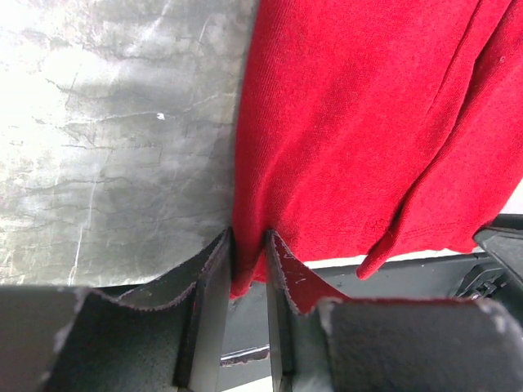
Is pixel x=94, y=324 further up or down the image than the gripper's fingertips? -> Down.
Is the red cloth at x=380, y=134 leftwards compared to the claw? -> Nope.
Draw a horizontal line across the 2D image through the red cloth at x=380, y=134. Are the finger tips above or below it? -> Below.
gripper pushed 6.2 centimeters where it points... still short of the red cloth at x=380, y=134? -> Nope.
